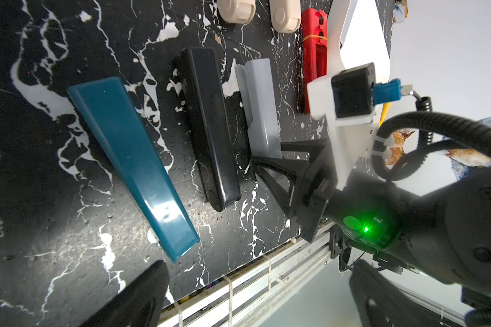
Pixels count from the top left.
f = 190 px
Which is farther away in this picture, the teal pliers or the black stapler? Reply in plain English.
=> The black stapler is further.
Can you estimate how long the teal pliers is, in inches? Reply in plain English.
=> It measures roughly 5.1 inches.
